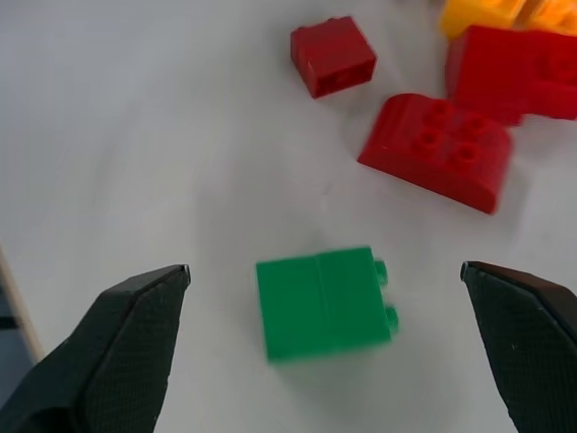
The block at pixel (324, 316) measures 1.5 in across.
